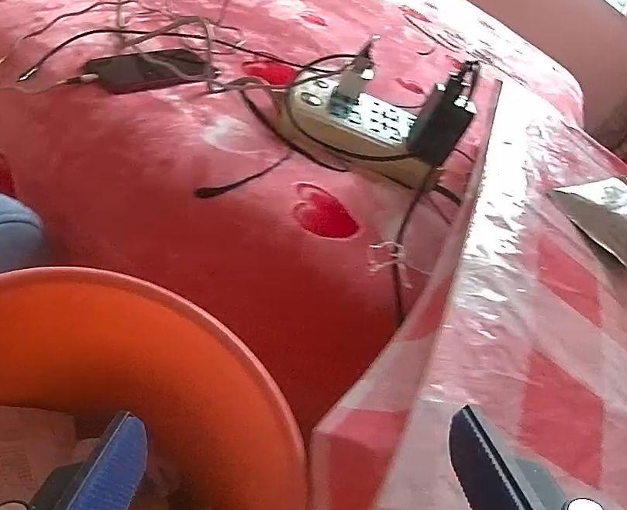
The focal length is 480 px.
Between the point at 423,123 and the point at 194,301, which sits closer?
the point at 194,301

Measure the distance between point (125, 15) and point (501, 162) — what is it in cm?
45.9

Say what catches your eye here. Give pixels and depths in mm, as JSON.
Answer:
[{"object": "white wrapper", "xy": [10, 453], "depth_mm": 230}, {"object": "desk", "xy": [576, 360], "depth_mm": 217}]

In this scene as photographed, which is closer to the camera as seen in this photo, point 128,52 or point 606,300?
point 606,300

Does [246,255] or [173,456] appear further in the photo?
[246,255]

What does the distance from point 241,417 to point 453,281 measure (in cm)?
12.6

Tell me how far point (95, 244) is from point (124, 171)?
0.196ft

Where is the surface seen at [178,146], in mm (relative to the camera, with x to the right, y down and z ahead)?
(-105, -87, 357)

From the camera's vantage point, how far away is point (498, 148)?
0.364m

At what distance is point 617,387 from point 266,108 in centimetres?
38.3

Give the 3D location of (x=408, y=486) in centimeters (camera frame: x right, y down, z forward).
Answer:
(3.2, 7.5, 14.0)

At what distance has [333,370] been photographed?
0.301 meters

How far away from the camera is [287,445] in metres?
0.206

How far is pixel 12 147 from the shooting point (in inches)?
14.04

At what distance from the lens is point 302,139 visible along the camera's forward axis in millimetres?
431

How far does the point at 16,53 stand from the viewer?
1.261 feet

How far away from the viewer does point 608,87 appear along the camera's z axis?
2.176 meters

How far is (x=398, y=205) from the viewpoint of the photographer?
407mm
